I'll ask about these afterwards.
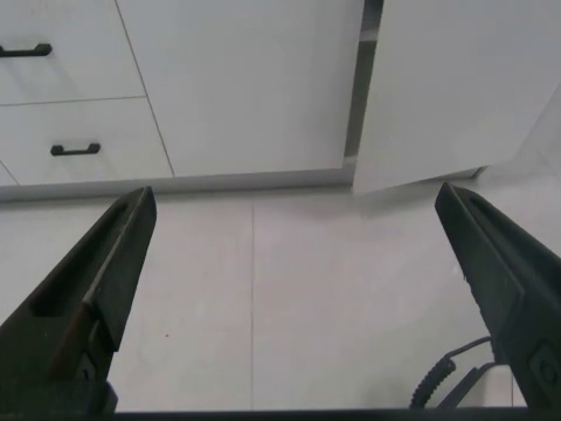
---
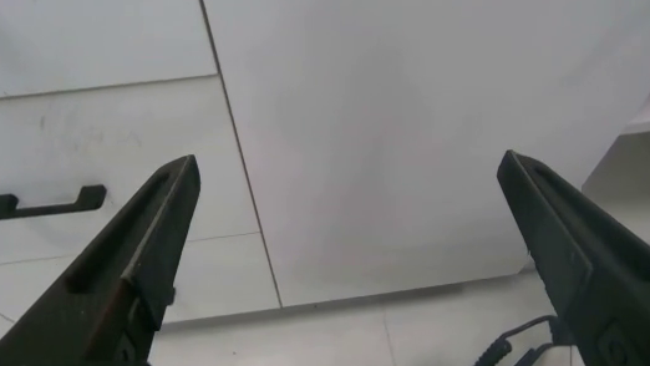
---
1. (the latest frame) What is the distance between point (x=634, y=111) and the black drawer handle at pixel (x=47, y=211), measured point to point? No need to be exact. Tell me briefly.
I get 569 mm.
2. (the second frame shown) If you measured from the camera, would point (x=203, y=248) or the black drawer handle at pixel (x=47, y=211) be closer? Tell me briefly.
Should be the black drawer handle at pixel (x=47, y=211).
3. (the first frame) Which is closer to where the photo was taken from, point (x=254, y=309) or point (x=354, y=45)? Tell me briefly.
Should be point (x=354, y=45).
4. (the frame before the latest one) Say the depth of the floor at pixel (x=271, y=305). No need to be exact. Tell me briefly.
Roughly 773 mm from the viewpoint.
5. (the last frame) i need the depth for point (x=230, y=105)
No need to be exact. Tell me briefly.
About 319 mm from the camera.
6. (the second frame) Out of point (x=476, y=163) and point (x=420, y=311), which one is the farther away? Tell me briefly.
Point (x=420, y=311) lies farther out.
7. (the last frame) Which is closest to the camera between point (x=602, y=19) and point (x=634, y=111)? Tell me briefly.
Point (x=602, y=19) is the nearer one.
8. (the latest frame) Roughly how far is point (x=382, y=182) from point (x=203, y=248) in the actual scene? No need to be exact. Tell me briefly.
Somewhere around 220 mm.
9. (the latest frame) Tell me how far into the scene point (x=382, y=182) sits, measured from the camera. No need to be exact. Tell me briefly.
Close to 429 mm.
